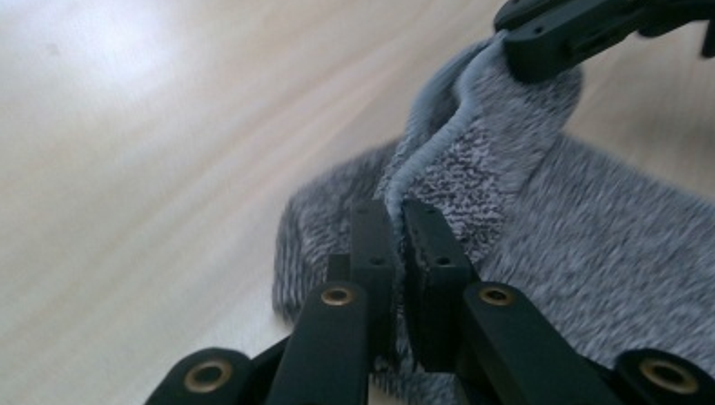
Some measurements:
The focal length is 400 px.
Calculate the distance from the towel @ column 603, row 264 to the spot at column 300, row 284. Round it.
12 cm
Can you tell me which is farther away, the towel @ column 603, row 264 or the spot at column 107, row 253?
The towel @ column 603, row 264
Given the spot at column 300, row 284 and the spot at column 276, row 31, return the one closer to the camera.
The spot at column 300, row 284
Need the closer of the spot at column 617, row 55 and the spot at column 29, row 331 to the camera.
The spot at column 29, row 331
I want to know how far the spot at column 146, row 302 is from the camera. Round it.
13 cm
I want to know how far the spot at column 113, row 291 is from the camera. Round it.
13 cm
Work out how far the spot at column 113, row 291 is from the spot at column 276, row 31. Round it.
15 cm
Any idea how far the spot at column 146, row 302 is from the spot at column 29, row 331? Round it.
3 cm
